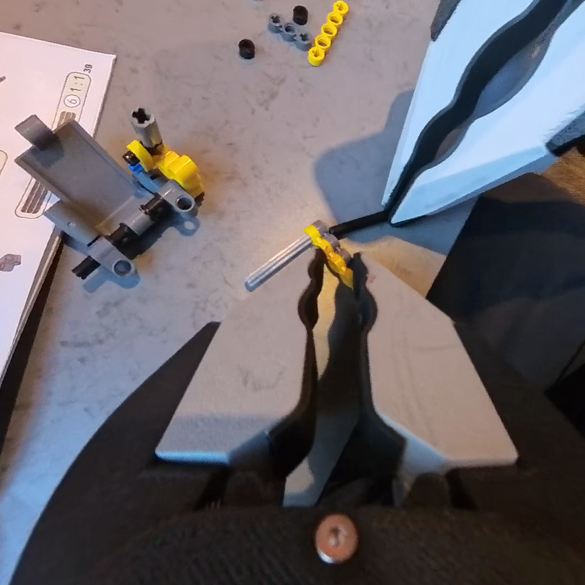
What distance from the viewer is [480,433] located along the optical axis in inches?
2.50

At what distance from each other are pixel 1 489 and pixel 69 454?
0.071 feet

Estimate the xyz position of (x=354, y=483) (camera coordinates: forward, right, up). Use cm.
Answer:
(14.1, 2.6, -7.6)

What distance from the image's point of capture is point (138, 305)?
149 mm

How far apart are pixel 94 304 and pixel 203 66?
4.57 inches

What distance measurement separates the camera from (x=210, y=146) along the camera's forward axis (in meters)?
0.163

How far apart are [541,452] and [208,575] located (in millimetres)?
57

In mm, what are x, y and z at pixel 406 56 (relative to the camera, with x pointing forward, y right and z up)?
(177, 61, 122)

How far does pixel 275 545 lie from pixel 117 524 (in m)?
0.026

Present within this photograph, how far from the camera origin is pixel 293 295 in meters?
0.106

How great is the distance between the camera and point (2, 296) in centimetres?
13.7

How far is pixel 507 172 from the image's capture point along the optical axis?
112 mm

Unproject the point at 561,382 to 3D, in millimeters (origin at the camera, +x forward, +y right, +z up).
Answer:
(255, 213, -71)

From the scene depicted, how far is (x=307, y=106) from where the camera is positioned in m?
0.169

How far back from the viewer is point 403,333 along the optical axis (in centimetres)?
8.9

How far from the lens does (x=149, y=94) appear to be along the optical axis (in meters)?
0.167
